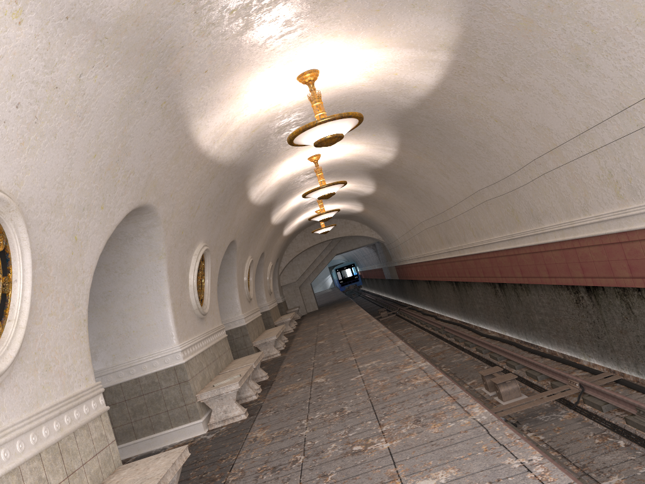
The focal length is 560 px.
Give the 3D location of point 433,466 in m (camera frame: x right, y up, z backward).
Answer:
(0.78, -1.59, -3.95)

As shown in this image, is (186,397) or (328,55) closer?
(328,55)

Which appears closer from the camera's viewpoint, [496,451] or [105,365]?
[496,451]

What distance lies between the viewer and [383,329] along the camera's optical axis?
12.4 meters

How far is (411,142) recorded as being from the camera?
34.6 ft

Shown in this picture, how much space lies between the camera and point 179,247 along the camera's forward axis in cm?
787

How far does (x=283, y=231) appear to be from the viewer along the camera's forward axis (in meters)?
20.5

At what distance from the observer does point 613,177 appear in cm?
622

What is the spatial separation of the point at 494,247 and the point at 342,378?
4710 mm

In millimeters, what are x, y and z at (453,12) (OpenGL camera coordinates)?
(1318, 2297, -5605)

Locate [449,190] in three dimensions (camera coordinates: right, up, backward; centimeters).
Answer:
(273, 111, -1203)

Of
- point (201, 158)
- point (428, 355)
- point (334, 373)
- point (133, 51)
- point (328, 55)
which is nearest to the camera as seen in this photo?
point (133, 51)

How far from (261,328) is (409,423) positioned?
11.3 meters

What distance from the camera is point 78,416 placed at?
4.32 meters

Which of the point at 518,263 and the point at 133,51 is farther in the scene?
the point at 518,263

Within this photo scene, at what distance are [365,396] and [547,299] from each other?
4518 mm

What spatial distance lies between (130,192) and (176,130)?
855mm

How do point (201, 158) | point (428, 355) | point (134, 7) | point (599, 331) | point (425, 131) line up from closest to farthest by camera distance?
point (134, 7), point (201, 158), point (599, 331), point (425, 131), point (428, 355)

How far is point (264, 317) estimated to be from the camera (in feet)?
63.9

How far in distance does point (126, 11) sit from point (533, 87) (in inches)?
177

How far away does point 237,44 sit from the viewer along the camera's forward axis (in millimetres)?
5407

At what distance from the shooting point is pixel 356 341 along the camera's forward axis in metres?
11.8

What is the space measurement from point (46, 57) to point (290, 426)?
15.0 feet
